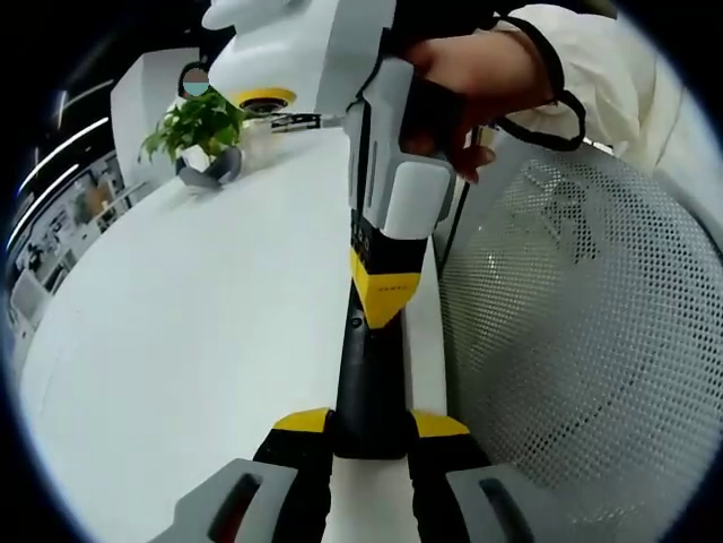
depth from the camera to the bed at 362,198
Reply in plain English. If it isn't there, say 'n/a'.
n/a
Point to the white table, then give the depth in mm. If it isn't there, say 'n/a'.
192,339, 156 millimeters
